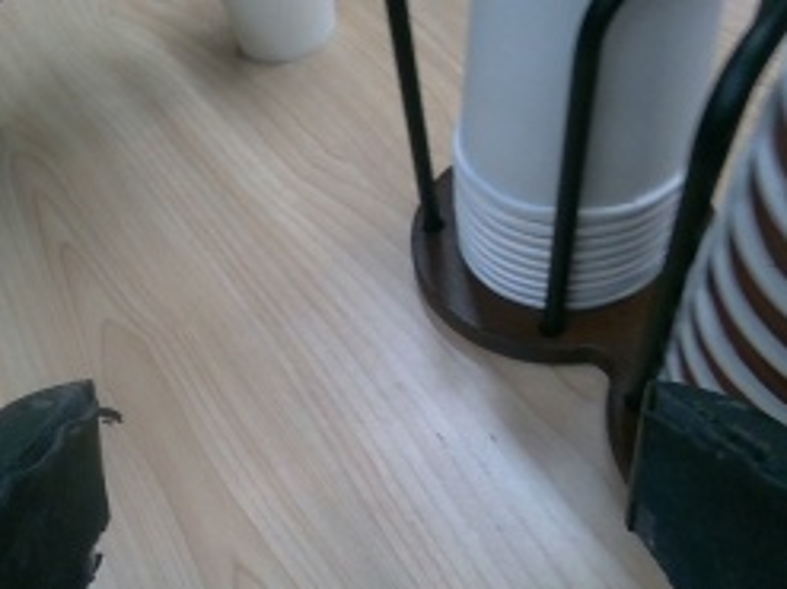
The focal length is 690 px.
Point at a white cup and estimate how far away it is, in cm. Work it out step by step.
Location: (301, 36)
Edges: (237, 31), (329, 31)
Apparent size = 329 - 237 = 92 px
Physical size ≈ 4.9 cm
Depth = focal length · physical size / apparent size = 690 · 4.9 / 92 = 36.8 cm
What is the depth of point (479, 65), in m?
0.19
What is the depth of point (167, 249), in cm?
31.3
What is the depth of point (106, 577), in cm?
23.6
